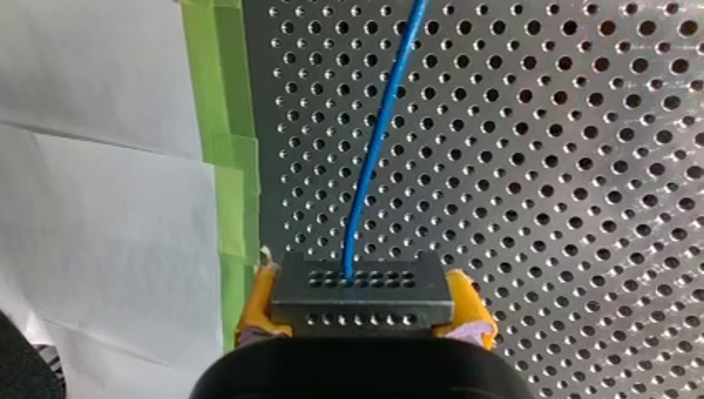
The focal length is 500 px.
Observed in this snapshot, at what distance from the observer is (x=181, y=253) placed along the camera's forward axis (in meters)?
0.46

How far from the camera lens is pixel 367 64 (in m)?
0.34

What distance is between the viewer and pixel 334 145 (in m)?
0.37

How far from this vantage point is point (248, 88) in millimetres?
373

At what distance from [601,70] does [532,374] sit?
0.739 ft

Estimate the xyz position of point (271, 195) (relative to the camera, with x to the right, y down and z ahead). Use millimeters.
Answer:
(-66, -15, 401)

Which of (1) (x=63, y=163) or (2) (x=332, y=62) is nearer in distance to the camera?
(2) (x=332, y=62)

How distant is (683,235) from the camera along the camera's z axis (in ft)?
1.03

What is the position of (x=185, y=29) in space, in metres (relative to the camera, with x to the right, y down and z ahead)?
(-0.125, -0.137, 0.373)

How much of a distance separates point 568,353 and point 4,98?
541 millimetres

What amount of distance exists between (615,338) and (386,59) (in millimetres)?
251

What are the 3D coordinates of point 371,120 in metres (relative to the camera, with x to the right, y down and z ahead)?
(0.012, -0.066, 0.354)

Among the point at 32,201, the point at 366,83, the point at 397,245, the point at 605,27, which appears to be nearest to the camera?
the point at 605,27

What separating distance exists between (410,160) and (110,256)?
334 mm

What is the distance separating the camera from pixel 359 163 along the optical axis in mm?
367

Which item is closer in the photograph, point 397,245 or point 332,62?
point 332,62

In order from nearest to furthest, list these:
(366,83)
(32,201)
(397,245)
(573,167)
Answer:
(573,167) < (366,83) < (397,245) < (32,201)

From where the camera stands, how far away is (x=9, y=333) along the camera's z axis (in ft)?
2.02

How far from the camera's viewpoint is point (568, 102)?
1.004 feet

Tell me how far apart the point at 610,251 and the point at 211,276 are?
327mm

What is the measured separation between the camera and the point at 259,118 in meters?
0.38

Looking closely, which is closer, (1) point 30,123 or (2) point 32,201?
(1) point 30,123

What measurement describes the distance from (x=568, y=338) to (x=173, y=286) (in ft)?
1.16
